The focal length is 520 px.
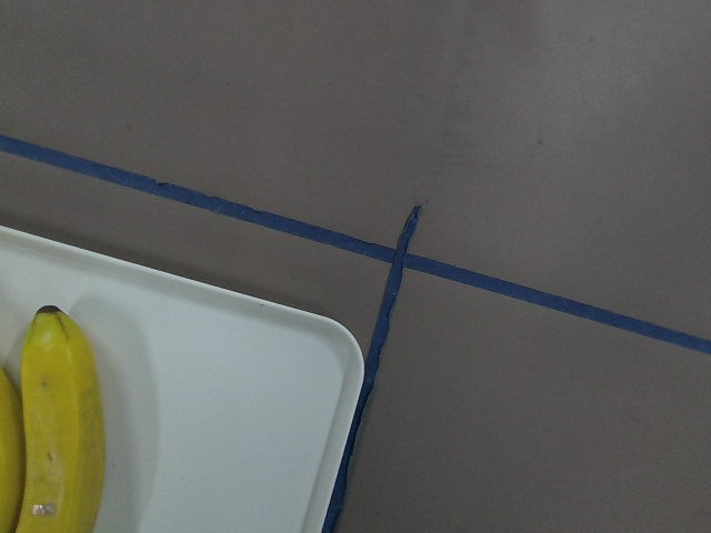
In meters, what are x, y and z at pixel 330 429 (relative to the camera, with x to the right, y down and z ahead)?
(-0.016, 0.103, 0.332)

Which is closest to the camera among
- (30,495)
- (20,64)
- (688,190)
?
(30,495)

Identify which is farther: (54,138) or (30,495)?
(54,138)

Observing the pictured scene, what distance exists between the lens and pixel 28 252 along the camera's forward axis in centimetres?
31.8

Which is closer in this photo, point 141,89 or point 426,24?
point 141,89

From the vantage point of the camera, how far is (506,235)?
0.365 meters

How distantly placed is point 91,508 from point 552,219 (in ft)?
1.143

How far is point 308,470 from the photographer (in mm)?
327

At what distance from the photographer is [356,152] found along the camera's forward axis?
35.6 cm

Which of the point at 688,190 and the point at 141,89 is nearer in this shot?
the point at 141,89

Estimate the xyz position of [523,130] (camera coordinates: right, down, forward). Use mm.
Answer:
(122, -101, 376)

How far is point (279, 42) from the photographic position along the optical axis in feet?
1.171

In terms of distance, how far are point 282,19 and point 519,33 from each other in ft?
0.571

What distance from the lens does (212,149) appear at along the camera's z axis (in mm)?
343

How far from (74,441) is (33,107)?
0.692 ft

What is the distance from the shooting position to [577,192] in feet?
1.235

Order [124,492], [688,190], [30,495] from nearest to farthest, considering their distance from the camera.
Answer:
[30,495]
[124,492]
[688,190]

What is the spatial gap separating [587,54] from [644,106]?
0.059 metres

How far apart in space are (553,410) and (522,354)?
44 millimetres

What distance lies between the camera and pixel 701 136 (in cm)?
39.7

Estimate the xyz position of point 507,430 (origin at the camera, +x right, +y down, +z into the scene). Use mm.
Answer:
(102, 109, 350)

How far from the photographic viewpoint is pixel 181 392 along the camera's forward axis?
322 millimetres

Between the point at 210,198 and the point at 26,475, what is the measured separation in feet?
0.627
